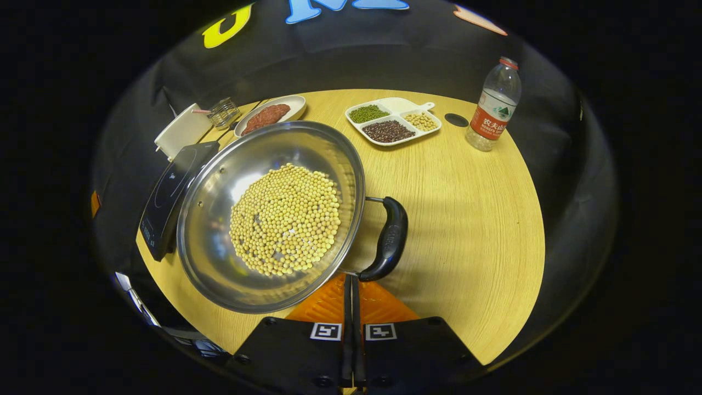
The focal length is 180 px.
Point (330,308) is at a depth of 8.8 cm.
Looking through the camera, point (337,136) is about 19.2 cm away.
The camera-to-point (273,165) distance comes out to 25.6 cm.
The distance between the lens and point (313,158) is 23.7 cm.
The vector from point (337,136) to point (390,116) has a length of 16.8 cm.
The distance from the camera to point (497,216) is 18.1 cm.
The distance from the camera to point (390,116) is 29.4 cm.
